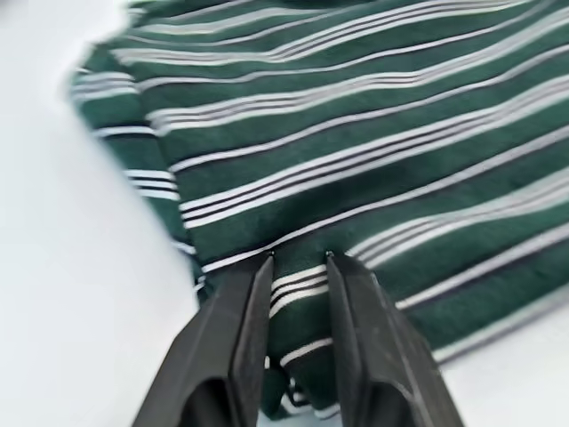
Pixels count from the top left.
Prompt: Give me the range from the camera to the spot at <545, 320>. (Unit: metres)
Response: ~0.087 metres

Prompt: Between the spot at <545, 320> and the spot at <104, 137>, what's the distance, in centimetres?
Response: ~17.9 centimetres

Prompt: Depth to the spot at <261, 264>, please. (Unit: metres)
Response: ~0.083 metres

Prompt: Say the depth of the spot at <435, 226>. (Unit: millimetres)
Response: ~97 millimetres

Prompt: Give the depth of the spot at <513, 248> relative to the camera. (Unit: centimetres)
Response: ~9.2 centimetres

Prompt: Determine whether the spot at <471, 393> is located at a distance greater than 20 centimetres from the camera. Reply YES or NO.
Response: NO

